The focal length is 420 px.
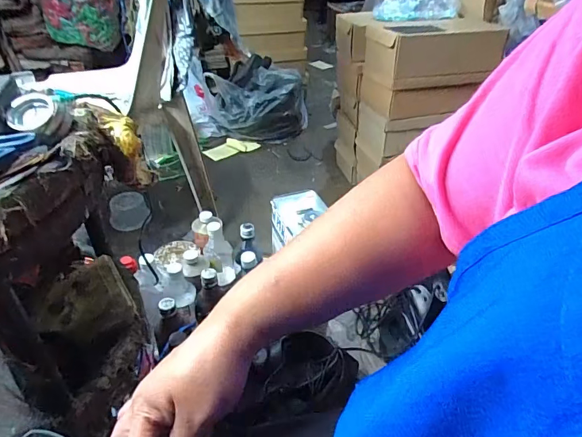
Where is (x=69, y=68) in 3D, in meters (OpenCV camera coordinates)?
(-0.833, -0.564, 1.569)

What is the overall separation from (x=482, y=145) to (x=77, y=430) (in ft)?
1.620

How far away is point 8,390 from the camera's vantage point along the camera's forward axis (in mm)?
424

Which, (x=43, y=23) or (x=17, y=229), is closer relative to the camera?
(x=17, y=229)

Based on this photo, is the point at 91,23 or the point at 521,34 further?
the point at 91,23

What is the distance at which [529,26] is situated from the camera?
3.533 feet

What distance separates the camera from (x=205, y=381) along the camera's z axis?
27.8 centimetres

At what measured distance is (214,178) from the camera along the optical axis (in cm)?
138.3

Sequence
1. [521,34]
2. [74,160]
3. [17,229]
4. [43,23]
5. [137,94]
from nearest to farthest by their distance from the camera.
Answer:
1. [17,229]
2. [74,160]
3. [137,94]
4. [521,34]
5. [43,23]

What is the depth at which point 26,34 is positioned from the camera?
4.905 feet

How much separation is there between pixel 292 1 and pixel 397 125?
0.942m

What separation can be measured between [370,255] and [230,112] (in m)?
1.343

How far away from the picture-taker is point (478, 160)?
9.81 inches

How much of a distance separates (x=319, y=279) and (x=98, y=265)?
0.411 m

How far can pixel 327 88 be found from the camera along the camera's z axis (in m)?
2.114

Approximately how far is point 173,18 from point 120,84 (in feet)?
1.011

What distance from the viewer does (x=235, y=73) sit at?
1632 millimetres

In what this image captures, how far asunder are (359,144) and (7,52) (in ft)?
4.114

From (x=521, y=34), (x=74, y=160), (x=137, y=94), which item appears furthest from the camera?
(x=521, y=34)

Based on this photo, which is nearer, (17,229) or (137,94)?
(17,229)

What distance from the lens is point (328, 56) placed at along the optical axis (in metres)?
2.533

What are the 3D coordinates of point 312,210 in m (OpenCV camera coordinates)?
(0.047, -0.017, 0.892)

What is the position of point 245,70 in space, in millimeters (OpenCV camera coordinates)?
(-178, -581, 1641)
